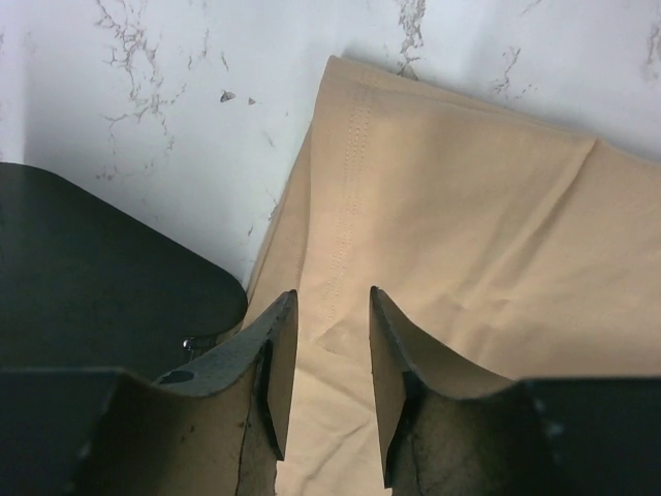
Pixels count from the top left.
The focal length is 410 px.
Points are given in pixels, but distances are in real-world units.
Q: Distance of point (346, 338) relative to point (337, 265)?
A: Roughly 0.048 m.
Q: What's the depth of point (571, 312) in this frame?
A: Estimated at 0.197 m.
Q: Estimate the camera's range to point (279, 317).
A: Point (279, 317) sits about 0.114 m away.
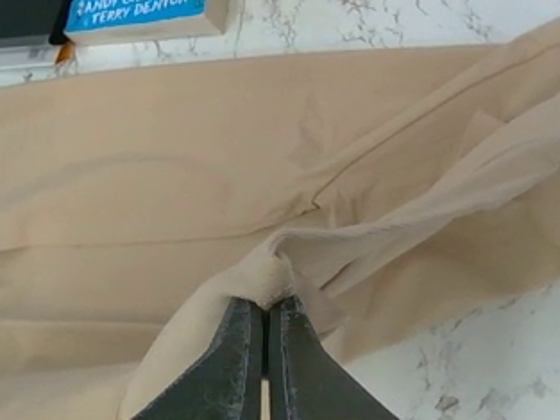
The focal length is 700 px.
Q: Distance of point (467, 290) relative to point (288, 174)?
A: Roughly 0.137 m.
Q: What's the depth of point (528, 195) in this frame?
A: Estimated at 0.360 m.
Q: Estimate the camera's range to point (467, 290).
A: Point (467, 290) sits about 0.387 m away.
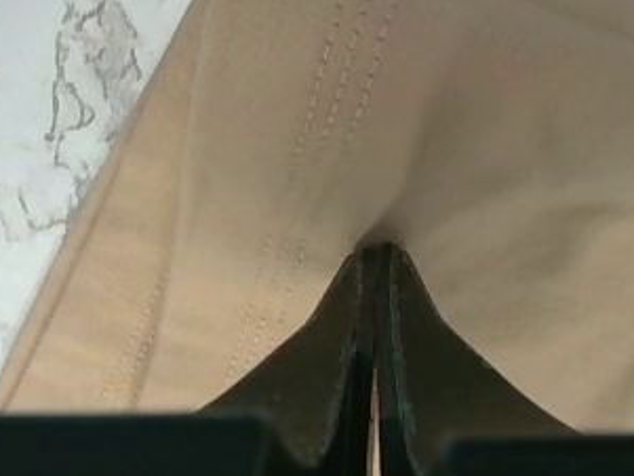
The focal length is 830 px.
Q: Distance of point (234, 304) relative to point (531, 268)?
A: Roughly 0.058 m.
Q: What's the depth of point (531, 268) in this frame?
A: Estimated at 0.146 m.
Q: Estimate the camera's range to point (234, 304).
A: Point (234, 304) sits about 0.165 m away.
